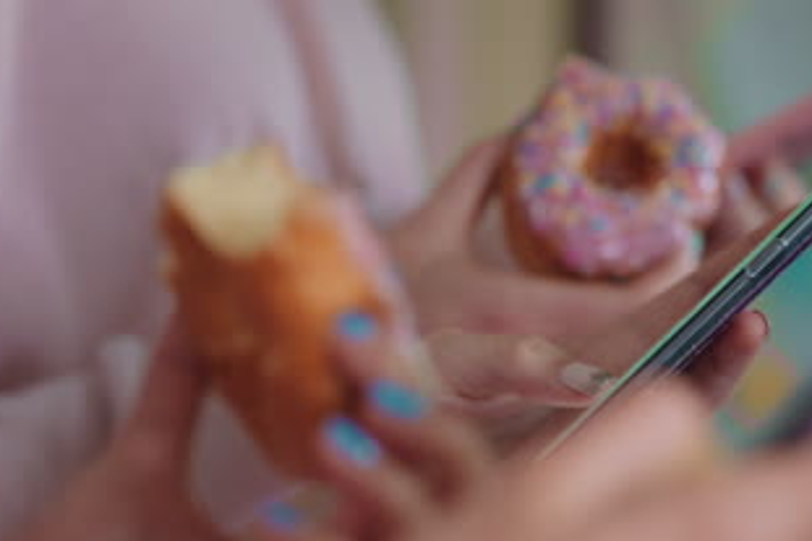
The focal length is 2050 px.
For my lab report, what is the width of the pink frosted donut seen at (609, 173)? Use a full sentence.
The span of the pink frosted donut seen at (609, 173) from edge to edge is 8.1 cm.
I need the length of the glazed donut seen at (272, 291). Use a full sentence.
The real-world length of the glazed donut seen at (272, 291) comes to approximately 8.2 cm.
